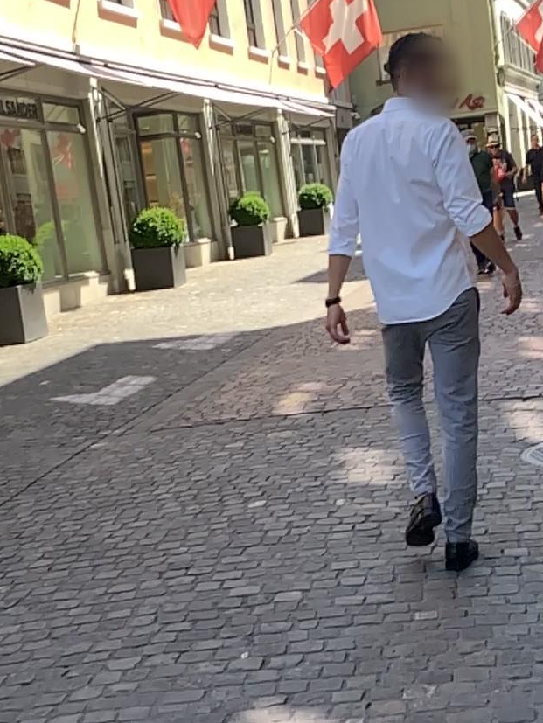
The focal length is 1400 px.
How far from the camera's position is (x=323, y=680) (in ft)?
12.4

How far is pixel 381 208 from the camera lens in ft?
14.7

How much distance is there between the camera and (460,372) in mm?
4520

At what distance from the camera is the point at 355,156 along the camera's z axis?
180 inches

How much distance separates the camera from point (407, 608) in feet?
14.0
